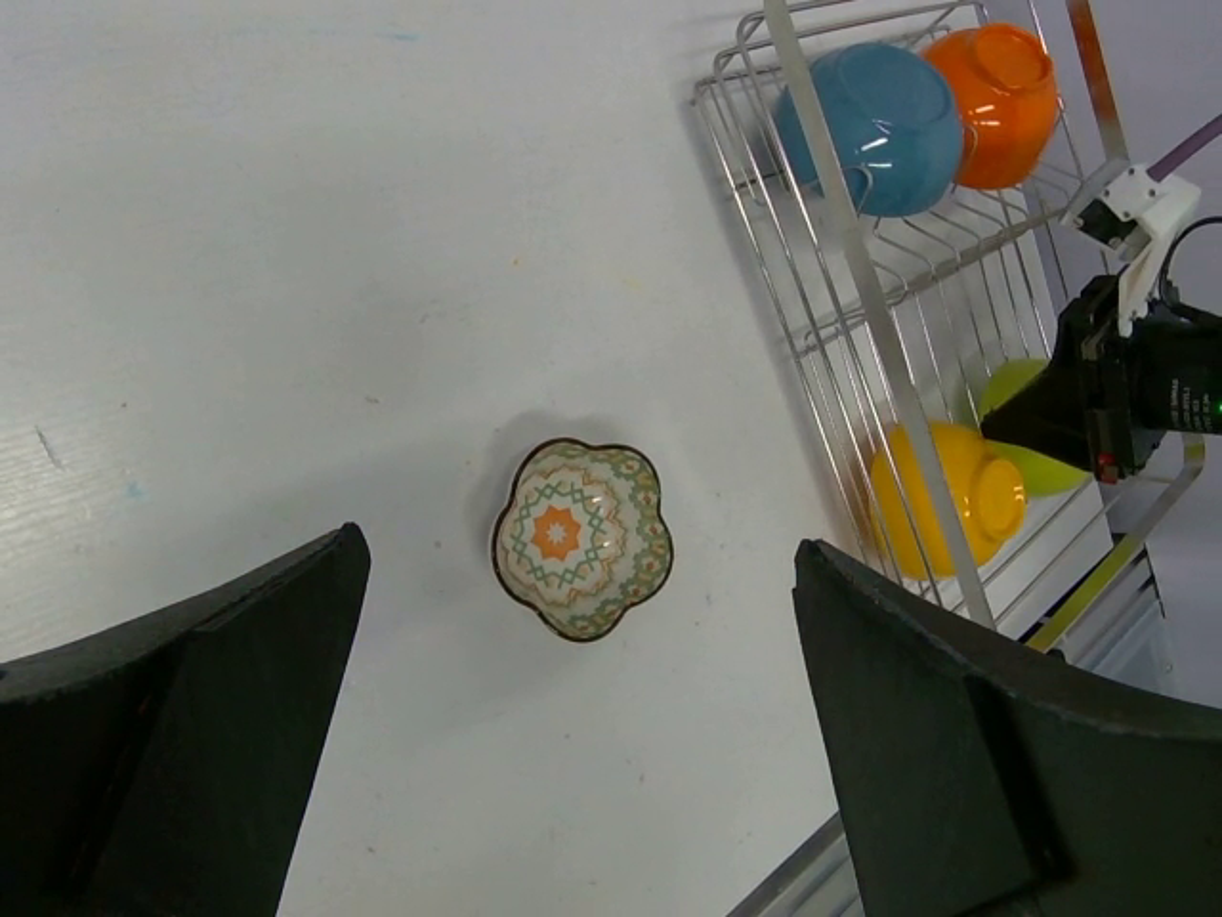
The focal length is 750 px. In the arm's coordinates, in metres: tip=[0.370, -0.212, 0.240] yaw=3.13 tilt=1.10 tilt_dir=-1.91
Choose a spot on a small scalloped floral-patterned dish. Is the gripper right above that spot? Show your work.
Small scalloped floral-patterned dish: pixel (583, 553)
Spot straight below the gripper: (338, 550)
Offset right in the picture ~ 0.123 m
Offset up in the picture ~ 0.000 m
Picture right, in the arm's axes = (cos(yaw), sin(yaw)) = (cos(3.13), sin(3.13)) = (-1.000, 0.012)
Picture up, in the arm's axes = (-sin(yaw), cos(yaw)) = (-0.012, -1.000)
Move = offset right * picture right + offset up * picture up = 0.123 * (-1.000, 0.012) + 0.000 * (-0.012, -1.000) = (-0.123, 0.001) m
Target = tip + move = (0.370, -0.212) + (-0.123, 0.001) = (0.247, -0.211) m
Length of the move = sqrt((-0.123)**2 + 0.001**2) = 0.123 m
Lined up (within 0.02 m)? 0.123 >= 0.02, so no
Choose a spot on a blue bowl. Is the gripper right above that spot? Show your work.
Blue bowl: pixel (888, 106)
Spot straight below the gripper: (338, 550)
Offset right in the picture ~ 0.257 m
Offset up in the picture ~ 0.247 m
Picture right, in the arm's axes = (cos(yaw), sin(yaw)) = (cos(3.13), sin(3.13)) = (-1.000, 0.012)
Picture up, in the arm's axes = (-sin(yaw), cos(yaw)) = (-0.012, -1.000)
Move = offset right * picture right + offset up * picture up = 0.257 * (-1.000, 0.012) + 0.247 * (-0.012, -1.000) = (-0.260, -0.244) m
Target = tip + move = (0.370, -0.212) + (-0.260, -0.244) = (0.110, -0.456) m
Length of the move = sqrt((-0.260)**2 + (-0.244)**2) = 0.357 m
Lined up (within 0.02 m)? 0.357 >= 0.02, so no
